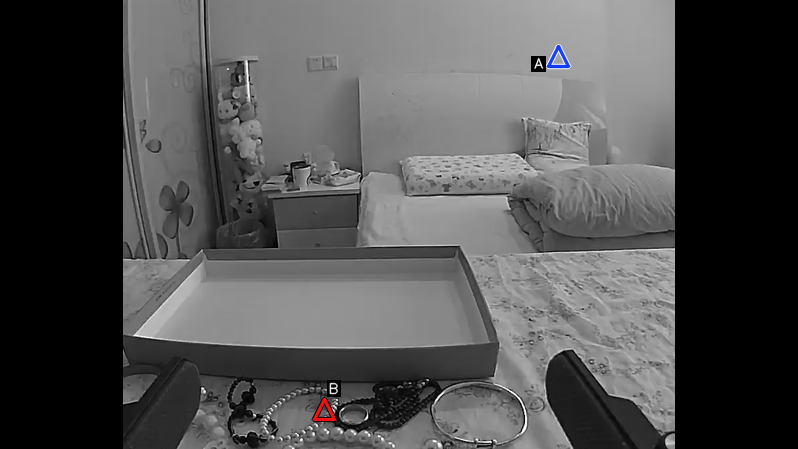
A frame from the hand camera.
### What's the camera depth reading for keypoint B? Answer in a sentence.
The depth of keypoint B is 28 cm.

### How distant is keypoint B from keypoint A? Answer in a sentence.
The estimated distance from keypoint B to keypoint A is 251 cm.

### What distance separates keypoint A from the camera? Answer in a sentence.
From where the picture was taken, keypoint A is about 226 cm away.

